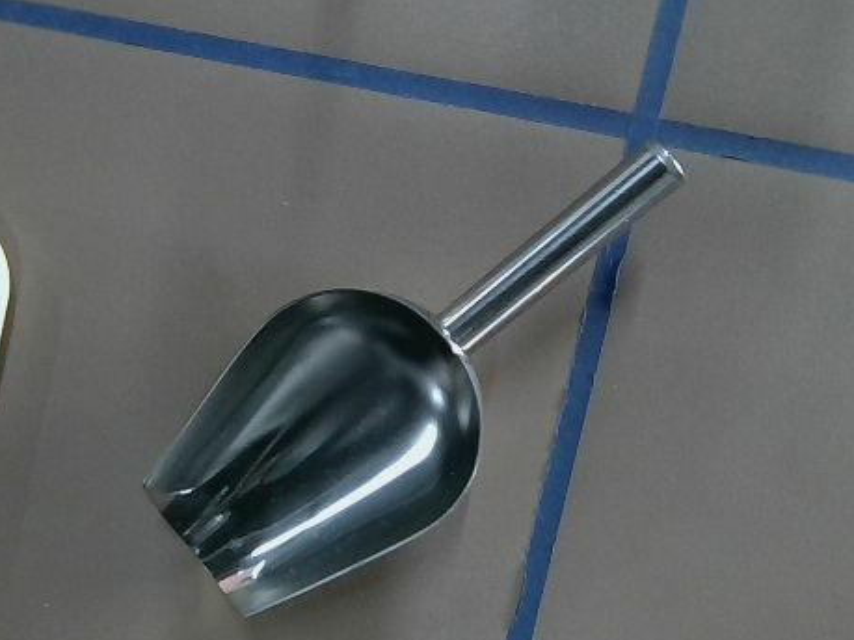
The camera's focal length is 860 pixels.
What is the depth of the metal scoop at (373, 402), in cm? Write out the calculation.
Physical span ≈ 23.6 cm
Edges: (192, 548), (674, 162)
Apparent span = √((674 - 192)² + (548 - 162)²) = 618 px
Distance from the camera = focal length × physical span / apparent span = 860 × 23.6 / 618 = 32.8 cm
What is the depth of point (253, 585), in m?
0.348
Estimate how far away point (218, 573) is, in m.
0.356
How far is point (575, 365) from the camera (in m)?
0.345
